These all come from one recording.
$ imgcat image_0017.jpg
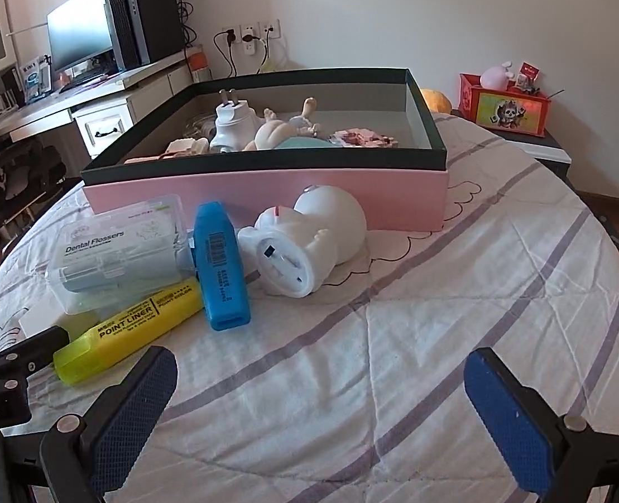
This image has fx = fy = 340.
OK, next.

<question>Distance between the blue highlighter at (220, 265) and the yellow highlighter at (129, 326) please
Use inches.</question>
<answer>Approximately 2.5 inches.</answer>
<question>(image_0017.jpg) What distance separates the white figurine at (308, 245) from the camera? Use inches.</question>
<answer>I'd say 6.4 inches.</answer>
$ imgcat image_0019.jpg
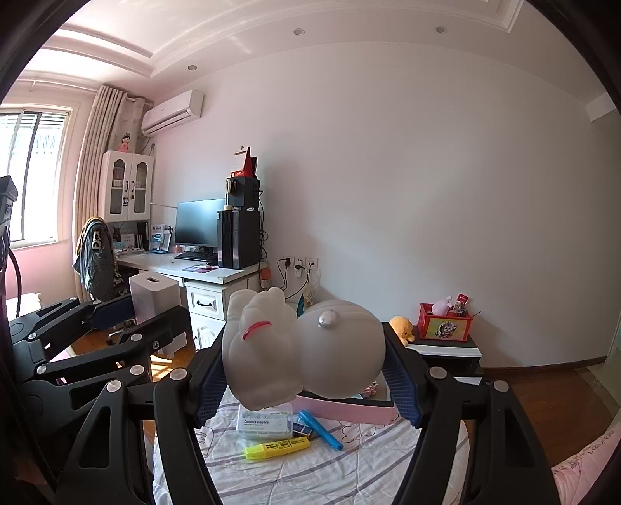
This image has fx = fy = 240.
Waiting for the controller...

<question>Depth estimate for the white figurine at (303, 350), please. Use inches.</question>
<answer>It's 3.3 inches away.</answer>
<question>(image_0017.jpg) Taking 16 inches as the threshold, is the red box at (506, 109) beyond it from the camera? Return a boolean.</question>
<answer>True</answer>
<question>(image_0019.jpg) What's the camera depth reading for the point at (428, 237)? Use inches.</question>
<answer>Estimated at 54.7 inches.</answer>
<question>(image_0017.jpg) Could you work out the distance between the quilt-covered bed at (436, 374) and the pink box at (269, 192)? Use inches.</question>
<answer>Looks like 5.9 inches.</answer>
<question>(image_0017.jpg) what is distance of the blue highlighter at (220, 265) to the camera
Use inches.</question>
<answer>The depth is 7.1 inches.</answer>
